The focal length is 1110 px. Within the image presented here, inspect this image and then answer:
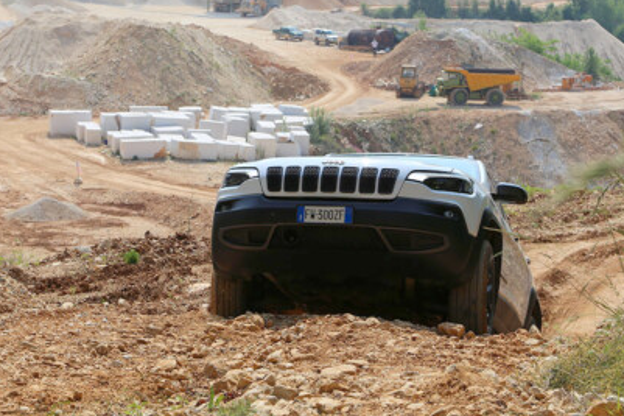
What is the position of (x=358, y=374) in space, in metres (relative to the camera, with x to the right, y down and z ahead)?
(0.25, 0.91, 6.04)

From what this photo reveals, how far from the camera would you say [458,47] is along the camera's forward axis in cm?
5629

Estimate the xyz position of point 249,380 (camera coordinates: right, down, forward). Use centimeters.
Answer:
(-33, 92, 594)

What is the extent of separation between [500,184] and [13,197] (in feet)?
58.8

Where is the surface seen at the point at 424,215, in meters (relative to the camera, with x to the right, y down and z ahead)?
(0.72, 0.05, 7.10)

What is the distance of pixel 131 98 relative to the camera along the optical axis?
41.7 meters

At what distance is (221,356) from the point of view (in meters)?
6.69

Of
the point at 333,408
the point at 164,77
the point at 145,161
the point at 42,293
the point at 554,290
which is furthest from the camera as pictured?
the point at 164,77

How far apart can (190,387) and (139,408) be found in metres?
0.51

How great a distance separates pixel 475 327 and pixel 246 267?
1.63 metres

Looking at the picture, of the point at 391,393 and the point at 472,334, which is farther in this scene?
the point at 472,334

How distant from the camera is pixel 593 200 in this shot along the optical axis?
2097 centimetres

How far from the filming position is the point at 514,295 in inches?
350

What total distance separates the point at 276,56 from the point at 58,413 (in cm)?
5067

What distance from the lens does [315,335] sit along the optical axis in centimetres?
704

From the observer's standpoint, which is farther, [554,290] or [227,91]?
[227,91]

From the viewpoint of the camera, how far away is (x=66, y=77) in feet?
139

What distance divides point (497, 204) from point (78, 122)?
90.2ft

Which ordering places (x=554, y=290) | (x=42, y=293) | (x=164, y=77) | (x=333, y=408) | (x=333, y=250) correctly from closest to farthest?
1. (x=333, y=408)
2. (x=333, y=250)
3. (x=42, y=293)
4. (x=554, y=290)
5. (x=164, y=77)

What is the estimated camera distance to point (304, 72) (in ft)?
170

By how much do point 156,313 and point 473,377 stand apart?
4.16m

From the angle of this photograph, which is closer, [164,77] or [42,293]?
[42,293]

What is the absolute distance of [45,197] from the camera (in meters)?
23.5
